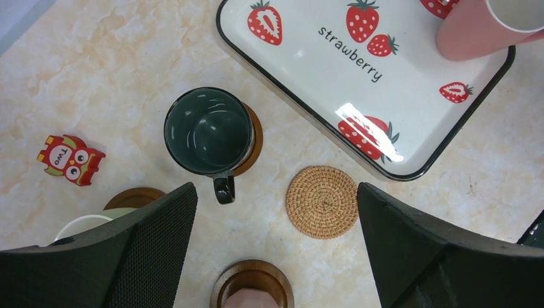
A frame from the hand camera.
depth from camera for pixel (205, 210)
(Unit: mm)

372 mm

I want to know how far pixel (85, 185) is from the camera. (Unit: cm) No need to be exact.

37 cm

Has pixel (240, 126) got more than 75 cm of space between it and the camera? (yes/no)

no

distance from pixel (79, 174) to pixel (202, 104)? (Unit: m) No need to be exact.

0.19 m

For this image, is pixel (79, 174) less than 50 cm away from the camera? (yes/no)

yes

